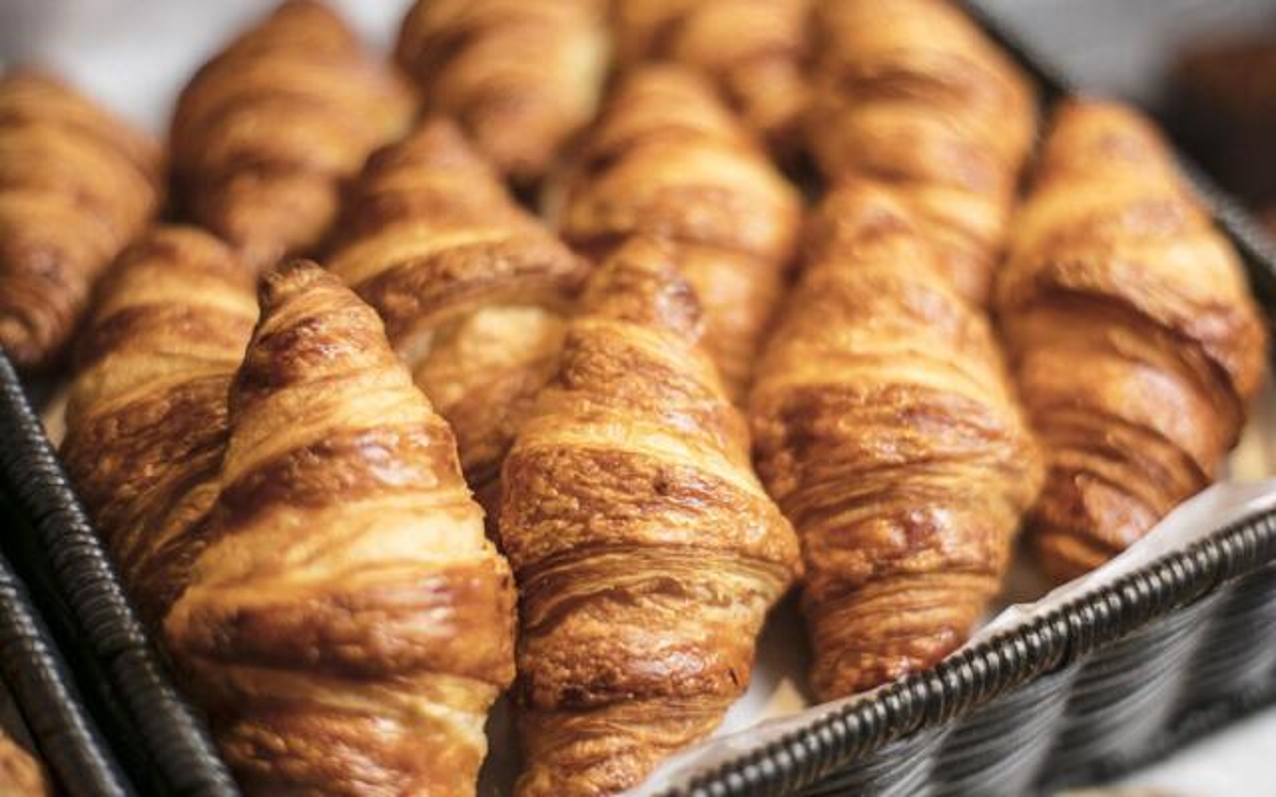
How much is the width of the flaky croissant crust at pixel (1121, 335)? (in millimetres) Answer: The flaky croissant crust at pixel (1121, 335): about 71 millimetres.
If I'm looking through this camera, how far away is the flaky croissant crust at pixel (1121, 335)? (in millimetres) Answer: Its depth is about 613 millimetres.
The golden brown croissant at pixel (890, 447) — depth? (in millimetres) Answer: 570 millimetres or so.
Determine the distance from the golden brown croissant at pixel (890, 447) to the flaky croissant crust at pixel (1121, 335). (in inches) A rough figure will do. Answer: 3 inches
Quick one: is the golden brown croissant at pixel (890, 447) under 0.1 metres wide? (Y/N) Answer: Y
